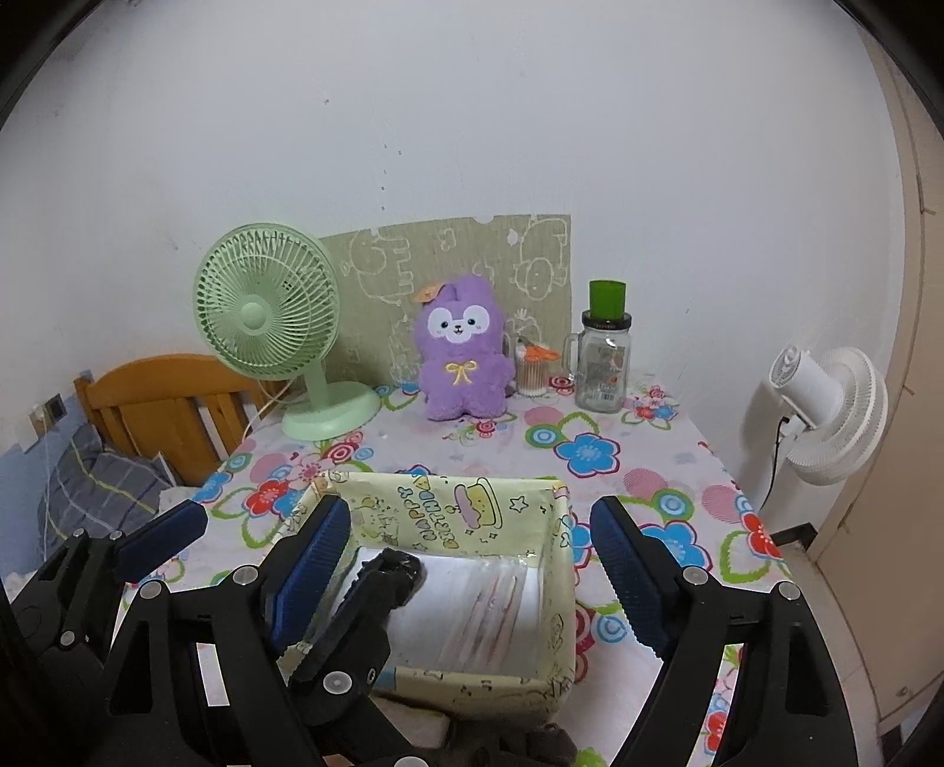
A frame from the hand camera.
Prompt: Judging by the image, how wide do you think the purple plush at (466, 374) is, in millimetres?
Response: 122

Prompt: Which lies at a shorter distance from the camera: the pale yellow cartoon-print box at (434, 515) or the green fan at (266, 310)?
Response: pale yellow cartoon-print box

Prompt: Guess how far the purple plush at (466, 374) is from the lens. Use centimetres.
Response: 50.4

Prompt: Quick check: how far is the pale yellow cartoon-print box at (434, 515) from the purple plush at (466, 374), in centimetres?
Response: 26.4

